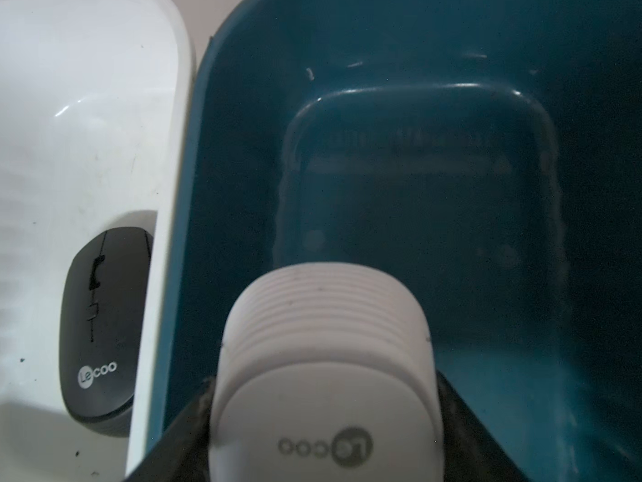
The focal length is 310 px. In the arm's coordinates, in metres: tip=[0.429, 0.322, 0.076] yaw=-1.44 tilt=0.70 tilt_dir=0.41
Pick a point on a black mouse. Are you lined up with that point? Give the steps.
Black mouse: pixel (107, 279)
Going straight down, the gripper lands at: (354, 349)
Error right in the image ≈ -0.121 m
Error up in the image ≈ 0.030 m
Image right, in the arm's axes = (cos(yaw), sin(yaw)) = (cos(-1.44), sin(-1.44)) = (0.130, -0.991)
Image up, in the arm's axes = (-sin(yaw), cos(yaw)) = (0.991, 0.130)
Move = error right · image right + error up · image up = -0.121 · (0.130, -0.991) + 0.030 · (0.991, 0.130) = (0.014, 0.124) m
New position = tip + move = (0.429, 0.322) + (0.014, 0.124) = (0.443, 0.446) m
Distance to move = √(0.014² + 0.124²) = 0.125 m
Lined up (within 0.02 m)? 0.125 ≥ 0.02, so no
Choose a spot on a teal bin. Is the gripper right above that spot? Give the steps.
Teal bin: pixel (465, 117)
Going straight down, the gripper lands at: (354, 349)
Error right in the image ≈ 0.057 m
Error up in the image ≈ 0.105 m
Image right, in the arm's axes = (cos(yaw), sin(yaw)) = (cos(-1.44), sin(-1.44)) = (0.130, -0.991)
Image up, in the arm's axes = (-sin(yaw), cos(yaw)) = (0.991, 0.130)
Move = error right · image right + error up · image up = 0.057 · (0.130, -0.991) + 0.105 · (0.991, 0.130) = (0.111, -0.043) m
New position = tip + move = (0.429, 0.322) + (0.111, -0.043) = (0.540, 0.279) m
Distance to move = √(0.111² + (-0.043)²) = 0.119 m
Lined up (within 0.02 m)? 0.119 ≥ 0.02, so no
